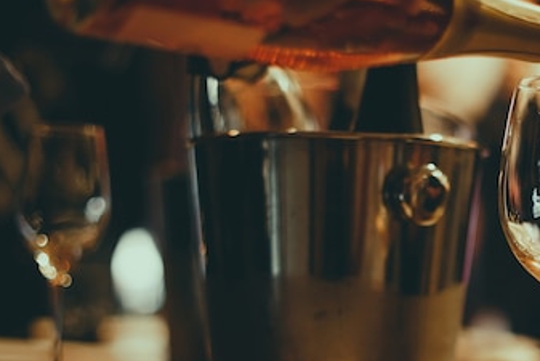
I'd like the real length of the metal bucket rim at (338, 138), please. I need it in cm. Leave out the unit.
16.4
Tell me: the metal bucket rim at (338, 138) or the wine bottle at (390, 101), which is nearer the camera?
metal bucket rim
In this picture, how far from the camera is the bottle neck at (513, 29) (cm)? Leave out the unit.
84.8
